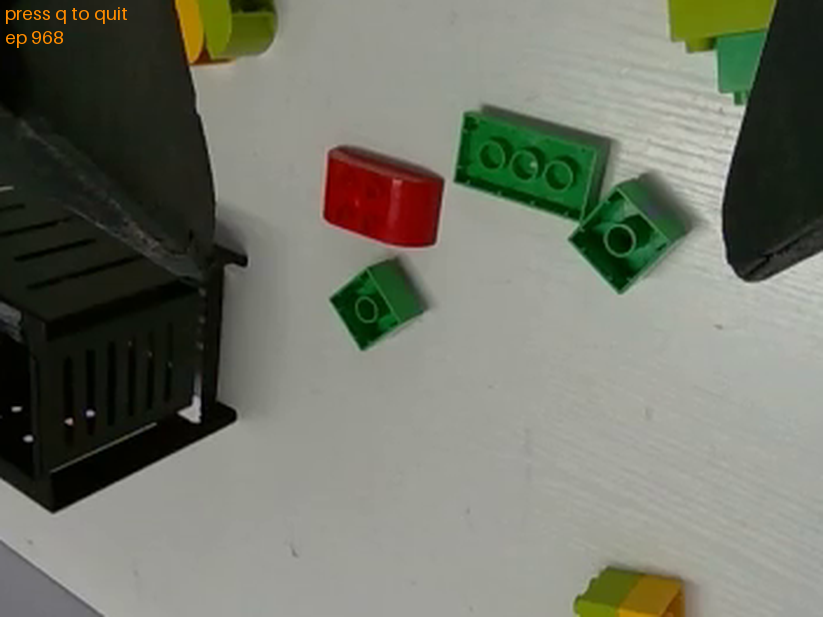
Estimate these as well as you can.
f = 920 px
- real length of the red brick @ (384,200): 5.7 cm.
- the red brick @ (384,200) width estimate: 3.5 cm.
